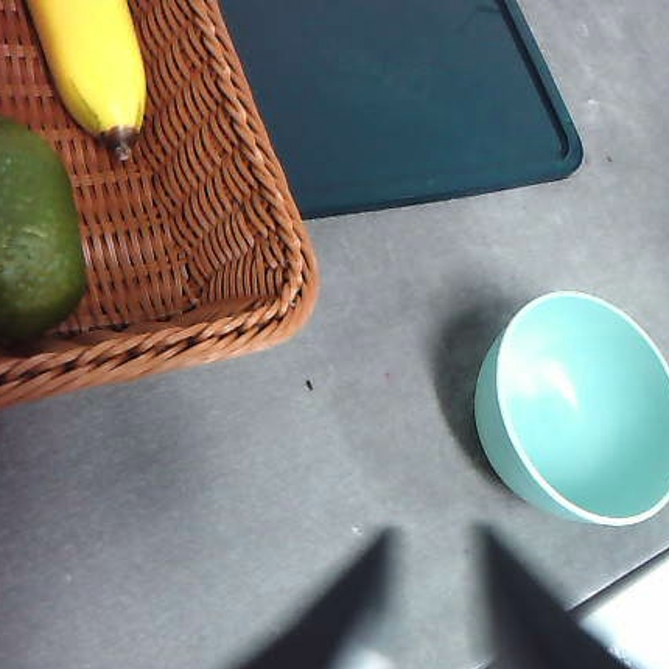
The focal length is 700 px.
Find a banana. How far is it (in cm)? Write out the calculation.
Pixel: (94, 61)
Edges: (56, 87), (141, 59)
Apparent size = sqrt((141 - 56)^2 + (87 - 59)^2) = 89 px
True size ≈ 3.6 cm
Distance = focal length * true size / apparent size = 700 * 3.6 / 89 = 28.3 cm
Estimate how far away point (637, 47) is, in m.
0.576
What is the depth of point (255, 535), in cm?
30.2
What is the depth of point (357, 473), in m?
0.335
